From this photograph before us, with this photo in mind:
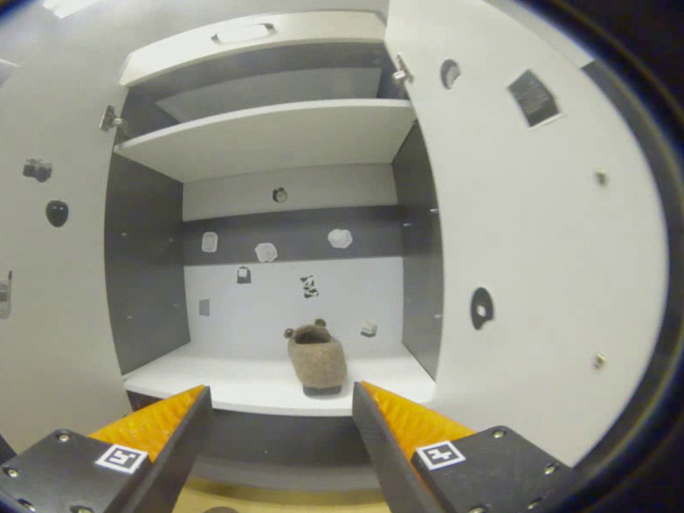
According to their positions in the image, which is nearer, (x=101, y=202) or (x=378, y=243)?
(x=101, y=202)

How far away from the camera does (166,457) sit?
57mm

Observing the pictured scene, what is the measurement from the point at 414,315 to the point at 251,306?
36.1 cm

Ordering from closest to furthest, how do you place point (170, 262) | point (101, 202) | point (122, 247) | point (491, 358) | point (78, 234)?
point (491, 358) → point (78, 234) → point (101, 202) → point (122, 247) → point (170, 262)

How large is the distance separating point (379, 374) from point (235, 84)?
673 mm

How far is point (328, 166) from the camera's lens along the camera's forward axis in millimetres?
610

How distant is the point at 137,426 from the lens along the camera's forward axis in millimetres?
70

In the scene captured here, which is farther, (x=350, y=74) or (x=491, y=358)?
(x=350, y=74)

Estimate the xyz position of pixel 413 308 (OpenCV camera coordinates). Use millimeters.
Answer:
(138, 107, 502)

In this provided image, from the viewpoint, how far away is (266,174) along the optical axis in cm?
60.1

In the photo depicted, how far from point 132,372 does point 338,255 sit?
1.643ft

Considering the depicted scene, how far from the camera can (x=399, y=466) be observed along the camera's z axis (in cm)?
7.0

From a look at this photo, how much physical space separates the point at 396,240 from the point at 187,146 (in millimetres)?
480

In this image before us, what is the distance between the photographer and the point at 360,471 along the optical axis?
0.34 m

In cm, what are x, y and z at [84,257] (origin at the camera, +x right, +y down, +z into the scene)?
(-35.2, -0.6, 26.1)

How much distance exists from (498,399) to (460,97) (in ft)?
0.96

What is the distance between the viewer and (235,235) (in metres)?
0.60

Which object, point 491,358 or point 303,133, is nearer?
point 491,358

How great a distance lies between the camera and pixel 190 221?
58.8cm

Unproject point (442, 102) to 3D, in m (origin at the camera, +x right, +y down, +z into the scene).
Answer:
(0.117, -0.183, 0.238)

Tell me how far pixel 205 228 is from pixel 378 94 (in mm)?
544

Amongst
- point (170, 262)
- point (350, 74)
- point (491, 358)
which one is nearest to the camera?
point (491, 358)

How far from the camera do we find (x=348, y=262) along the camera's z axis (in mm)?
616
